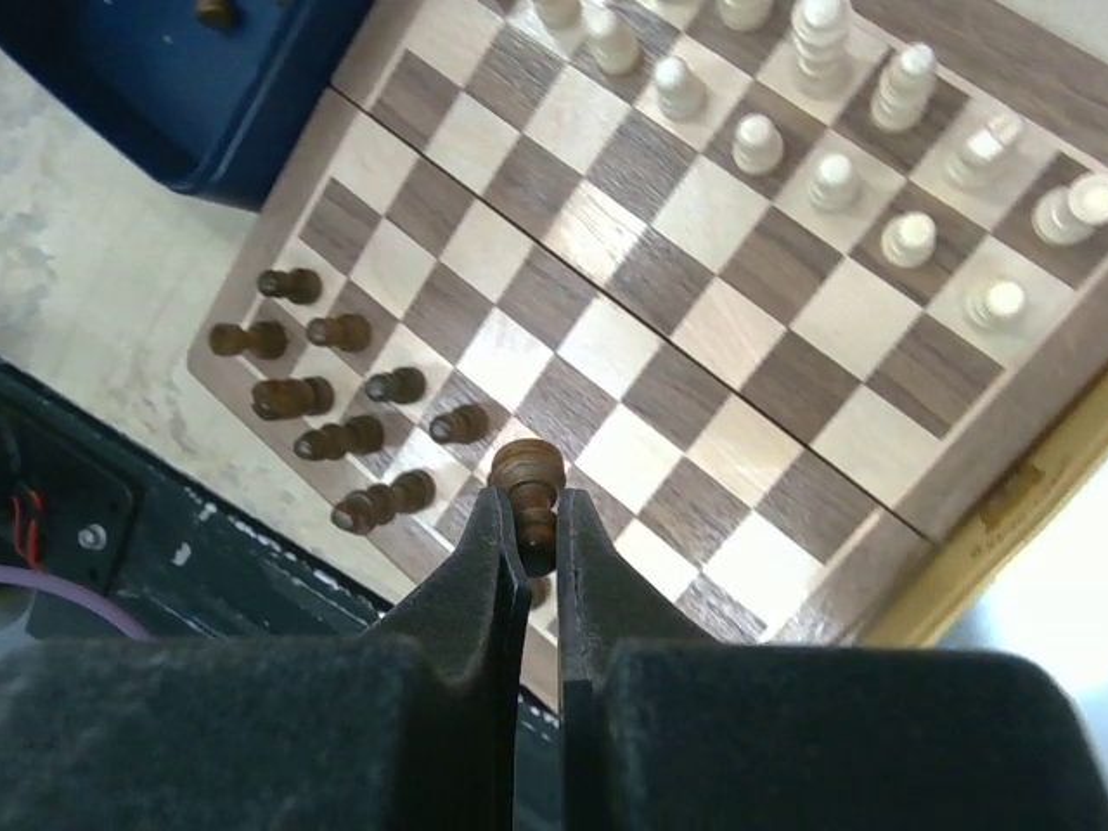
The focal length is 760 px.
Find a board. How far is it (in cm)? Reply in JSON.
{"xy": [617, 289], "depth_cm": 27.5}
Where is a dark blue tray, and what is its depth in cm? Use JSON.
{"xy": [199, 96], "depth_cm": 35.6}
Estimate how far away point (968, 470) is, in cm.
24.2
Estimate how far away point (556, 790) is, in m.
0.061
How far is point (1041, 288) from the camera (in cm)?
23.1
